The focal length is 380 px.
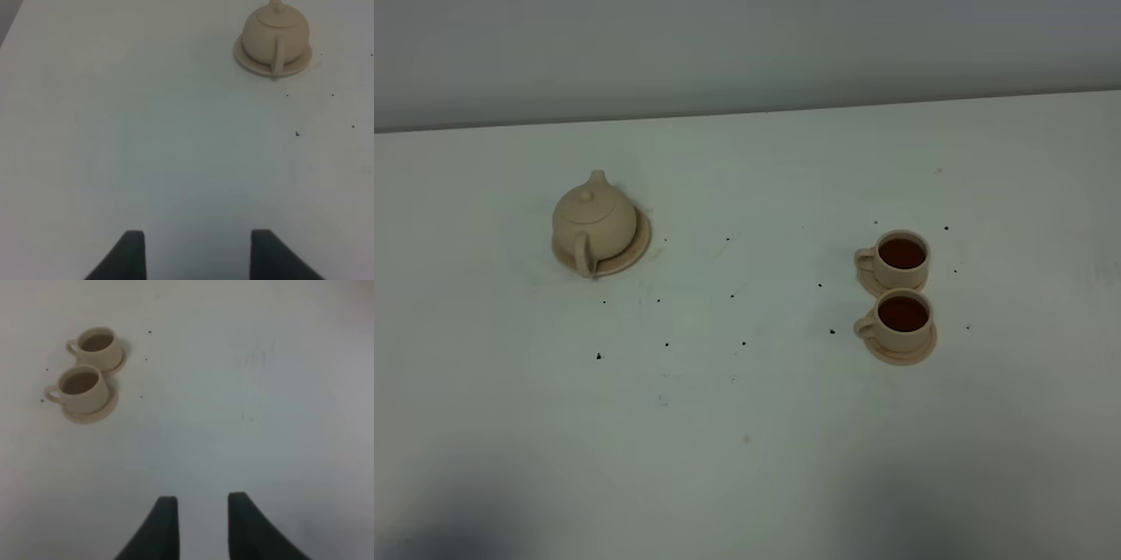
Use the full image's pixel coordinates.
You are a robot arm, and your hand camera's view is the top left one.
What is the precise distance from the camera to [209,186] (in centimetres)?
41.0

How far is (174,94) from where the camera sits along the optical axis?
497 millimetres

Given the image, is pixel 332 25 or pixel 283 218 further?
pixel 332 25

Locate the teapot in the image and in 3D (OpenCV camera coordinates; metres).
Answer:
(275, 30), at (0.111, -0.136, 0.478)

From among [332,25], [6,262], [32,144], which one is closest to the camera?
[6,262]

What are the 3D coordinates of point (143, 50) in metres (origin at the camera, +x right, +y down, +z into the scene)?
(-0.064, -0.130, 0.555)

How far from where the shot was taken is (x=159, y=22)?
59.2 cm

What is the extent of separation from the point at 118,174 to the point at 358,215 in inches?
9.98

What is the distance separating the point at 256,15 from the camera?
488 millimetres

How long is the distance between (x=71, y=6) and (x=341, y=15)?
0.423m

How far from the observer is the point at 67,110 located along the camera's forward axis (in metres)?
0.488

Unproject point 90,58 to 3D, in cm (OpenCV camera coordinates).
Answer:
(-13.9, -11.7, 54.9)

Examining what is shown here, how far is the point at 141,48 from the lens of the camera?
0.558m

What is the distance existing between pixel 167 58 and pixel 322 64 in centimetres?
21.2

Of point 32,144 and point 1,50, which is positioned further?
point 1,50

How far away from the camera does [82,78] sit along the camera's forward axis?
524 millimetres

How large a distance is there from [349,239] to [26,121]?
1.288 feet

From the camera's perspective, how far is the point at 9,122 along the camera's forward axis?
479mm
